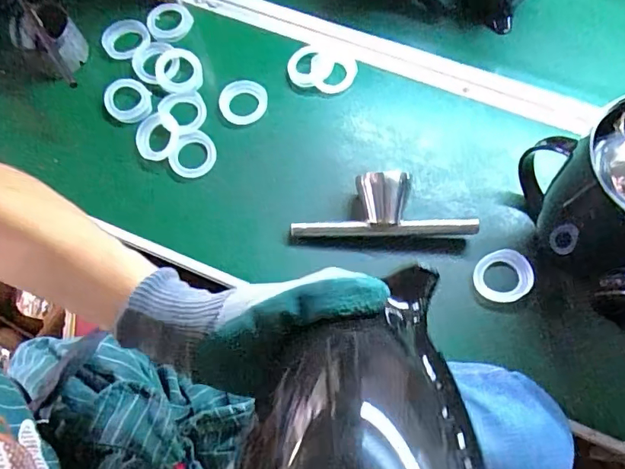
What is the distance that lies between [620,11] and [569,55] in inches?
3.62

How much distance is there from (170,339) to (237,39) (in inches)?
19.77

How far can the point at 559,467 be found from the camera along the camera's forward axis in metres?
0.42

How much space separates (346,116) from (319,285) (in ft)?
1.35

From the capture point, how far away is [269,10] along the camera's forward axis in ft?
2.19

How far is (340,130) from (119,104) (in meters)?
0.28

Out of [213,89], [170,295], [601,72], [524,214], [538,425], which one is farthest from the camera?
[601,72]

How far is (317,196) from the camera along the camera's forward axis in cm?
62.0

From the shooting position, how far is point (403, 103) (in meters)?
0.64

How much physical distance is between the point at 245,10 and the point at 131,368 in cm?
48.6

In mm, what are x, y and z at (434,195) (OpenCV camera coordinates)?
(143, -46, 593)

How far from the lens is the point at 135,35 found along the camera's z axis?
0.68 m

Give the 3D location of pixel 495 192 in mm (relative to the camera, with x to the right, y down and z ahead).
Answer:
(213, -49, 589)

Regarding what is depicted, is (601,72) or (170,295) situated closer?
(170,295)

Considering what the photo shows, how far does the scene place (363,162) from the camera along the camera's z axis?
61.2 cm

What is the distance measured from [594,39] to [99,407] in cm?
87.9

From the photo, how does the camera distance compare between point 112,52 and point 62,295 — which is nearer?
point 62,295

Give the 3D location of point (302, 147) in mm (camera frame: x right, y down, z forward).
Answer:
(-12, -108, 630)

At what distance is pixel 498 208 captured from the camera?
1.910 ft

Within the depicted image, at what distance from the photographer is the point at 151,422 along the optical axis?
15.73 inches

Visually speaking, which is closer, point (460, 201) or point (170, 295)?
point (170, 295)

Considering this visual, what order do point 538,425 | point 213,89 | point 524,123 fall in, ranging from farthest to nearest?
point 213,89 > point 524,123 > point 538,425

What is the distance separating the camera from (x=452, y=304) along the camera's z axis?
0.56 m
